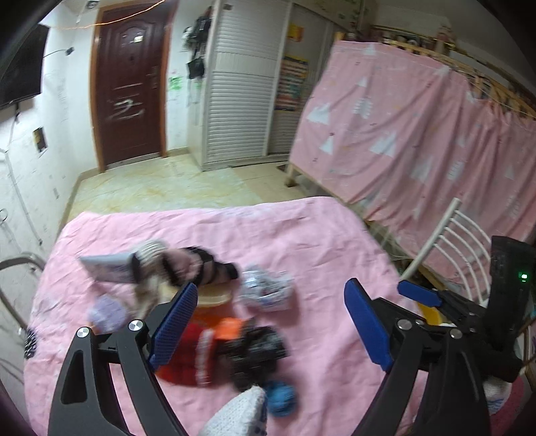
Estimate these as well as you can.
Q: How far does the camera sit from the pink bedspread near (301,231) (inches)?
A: 13.3
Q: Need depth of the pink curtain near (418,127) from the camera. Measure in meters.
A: 0.938
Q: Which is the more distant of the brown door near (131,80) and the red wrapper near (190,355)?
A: brown door
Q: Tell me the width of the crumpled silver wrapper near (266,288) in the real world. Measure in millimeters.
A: 59
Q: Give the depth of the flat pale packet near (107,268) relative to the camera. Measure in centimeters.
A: 16.3
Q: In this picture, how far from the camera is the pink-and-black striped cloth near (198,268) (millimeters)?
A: 184
